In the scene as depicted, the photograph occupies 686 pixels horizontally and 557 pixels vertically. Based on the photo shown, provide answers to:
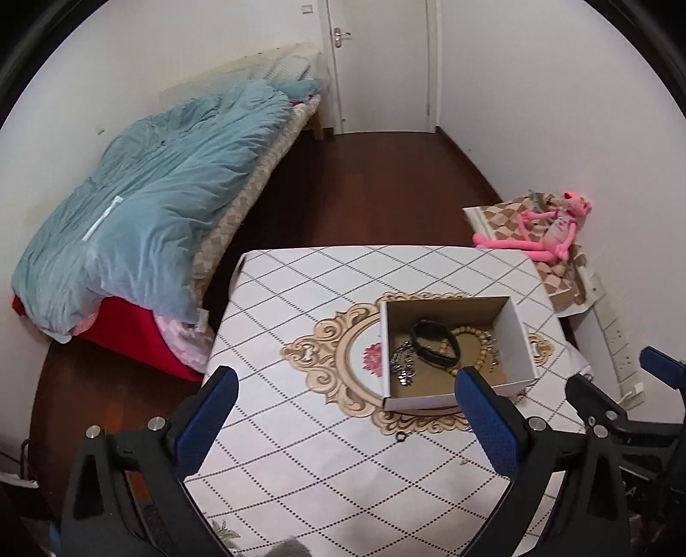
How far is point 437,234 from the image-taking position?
1.156 meters

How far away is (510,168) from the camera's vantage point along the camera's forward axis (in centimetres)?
101.9

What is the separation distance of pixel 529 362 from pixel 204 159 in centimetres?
81.9

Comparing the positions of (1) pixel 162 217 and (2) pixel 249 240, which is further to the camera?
(2) pixel 249 240

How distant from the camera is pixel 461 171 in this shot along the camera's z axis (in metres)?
1.542

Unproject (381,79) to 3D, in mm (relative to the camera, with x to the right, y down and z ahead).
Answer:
(306, -1786, 1672)

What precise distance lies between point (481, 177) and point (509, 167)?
355 mm

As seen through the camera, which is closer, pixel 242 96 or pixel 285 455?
pixel 285 455

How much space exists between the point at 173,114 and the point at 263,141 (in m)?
1.307

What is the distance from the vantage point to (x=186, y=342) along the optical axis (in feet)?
1.539

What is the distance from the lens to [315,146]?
77.08 inches

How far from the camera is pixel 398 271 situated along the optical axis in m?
0.436

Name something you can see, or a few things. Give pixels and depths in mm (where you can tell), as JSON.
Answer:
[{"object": "blue duvet", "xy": [142, 214], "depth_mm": 380}, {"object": "small black ring", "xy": [401, 436]}, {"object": "open cardboard box", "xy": [521, 339], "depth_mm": 268}]

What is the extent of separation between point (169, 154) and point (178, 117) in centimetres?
97.1

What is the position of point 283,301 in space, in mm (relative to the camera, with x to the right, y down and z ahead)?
(-99, 17, 418)

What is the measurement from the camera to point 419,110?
1.883 meters

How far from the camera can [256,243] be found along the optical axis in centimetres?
121.4

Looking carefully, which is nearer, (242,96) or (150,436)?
(150,436)
